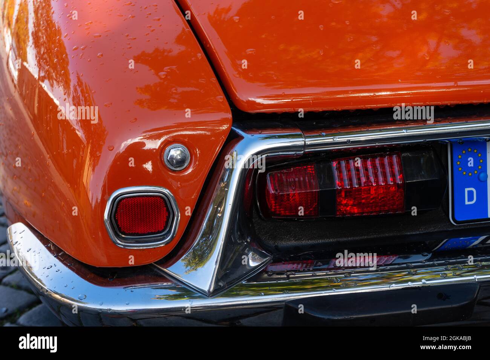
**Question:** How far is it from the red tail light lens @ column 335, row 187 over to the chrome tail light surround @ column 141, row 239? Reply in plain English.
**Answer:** As the crow flies, the red tail light lens @ column 335, row 187 to the chrome tail light surround @ column 141, row 239 is 26.4 centimeters.

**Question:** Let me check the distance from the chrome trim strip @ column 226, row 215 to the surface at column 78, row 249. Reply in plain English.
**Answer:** From the chrome trim strip @ column 226, row 215 to the surface at column 78, row 249 it is 19.2 centimeters.

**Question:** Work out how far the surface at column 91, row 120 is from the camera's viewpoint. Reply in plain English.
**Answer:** Along the camera's viewing axis, the surface at column 91, row 120 is 88.3 centimeters out.

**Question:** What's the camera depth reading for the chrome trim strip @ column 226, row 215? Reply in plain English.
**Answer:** The picture puts the chrome trim strip @ column 226, row 215 at a depth of 91.1 centimeters.

